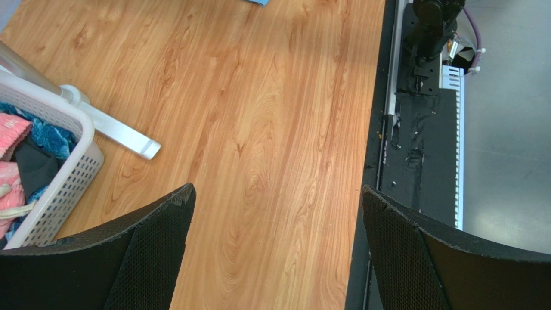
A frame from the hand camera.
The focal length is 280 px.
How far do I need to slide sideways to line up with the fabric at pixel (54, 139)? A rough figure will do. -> Left by 33 centimeters.
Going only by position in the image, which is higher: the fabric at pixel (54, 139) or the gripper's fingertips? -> The fabric at pixel (54, 139).
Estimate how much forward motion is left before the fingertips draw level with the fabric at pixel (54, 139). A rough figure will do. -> 20 centimeters.
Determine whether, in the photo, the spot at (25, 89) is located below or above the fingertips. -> Above.
